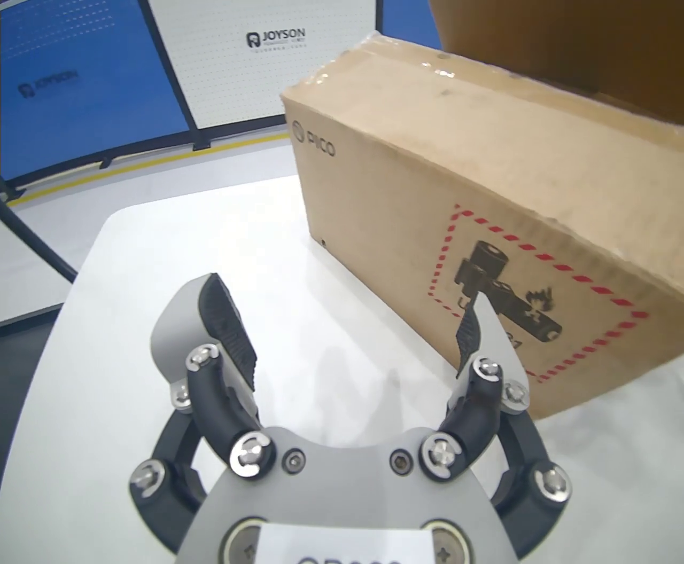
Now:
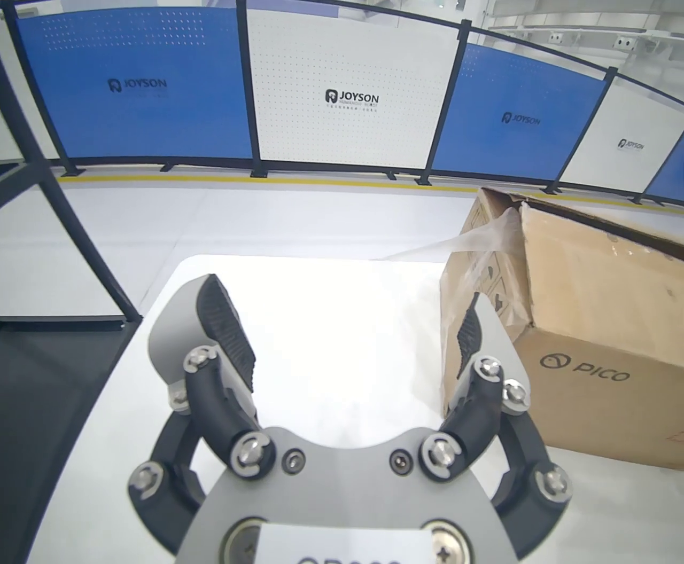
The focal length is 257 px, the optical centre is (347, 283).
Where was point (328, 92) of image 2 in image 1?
[248, 36]
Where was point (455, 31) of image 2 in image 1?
out of view
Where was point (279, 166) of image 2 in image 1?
[220, 132]
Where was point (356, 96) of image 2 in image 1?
[280, 34]
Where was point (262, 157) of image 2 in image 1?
[199, 126]
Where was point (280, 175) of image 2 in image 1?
[223, 142]
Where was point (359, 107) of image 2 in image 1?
[286, 45]
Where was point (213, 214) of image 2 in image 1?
[165, 198]
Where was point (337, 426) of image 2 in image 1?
[263, 306]
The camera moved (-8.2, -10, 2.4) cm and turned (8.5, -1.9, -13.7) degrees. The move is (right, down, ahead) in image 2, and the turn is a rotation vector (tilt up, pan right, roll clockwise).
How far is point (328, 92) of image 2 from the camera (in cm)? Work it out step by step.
Match in image 1: (248, 36)
Lens distortion: too large to triangulate
Depth ≈ 182.8 cm
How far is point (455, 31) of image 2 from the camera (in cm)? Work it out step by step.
Match in image 1: out of view, so can't triangulate
Depth ≈ 166.2 cm
